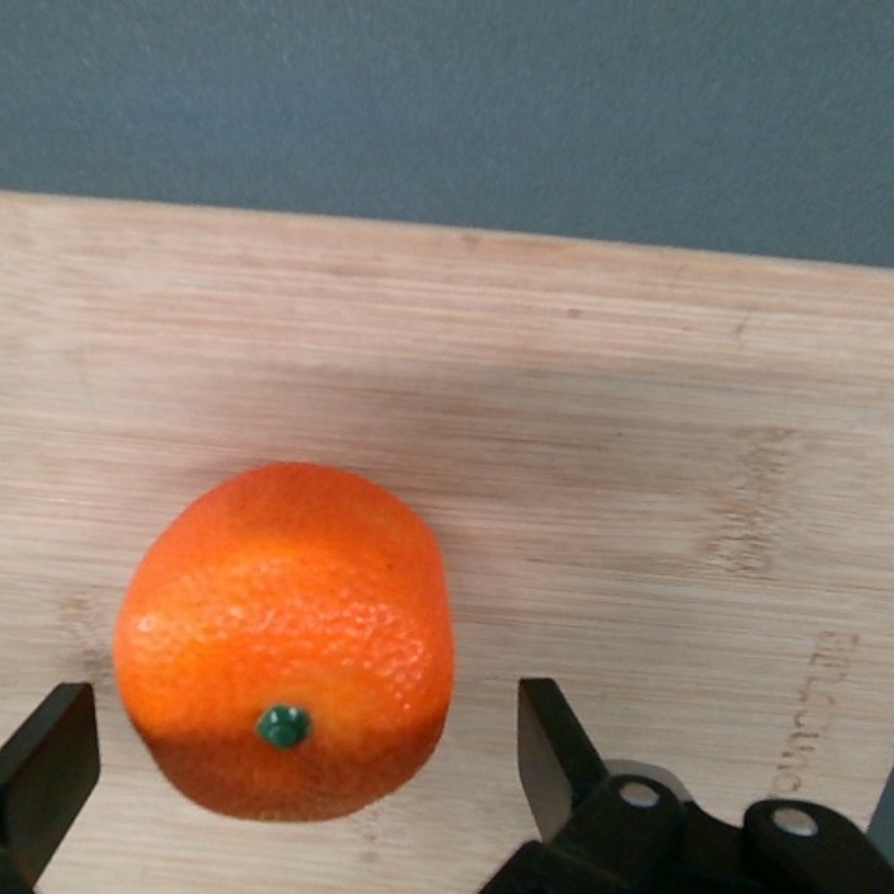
Please state the horizontal and vertical adjustment that aligns the gripper's axis with the orange located at (285, 637). Answer: I'd say 0.1 centimetres left and 3.5 centimetres up.
What's the z-distance of the orange located at (285, 637) from the camera? Answer: Depth: 12.1 centimetres.
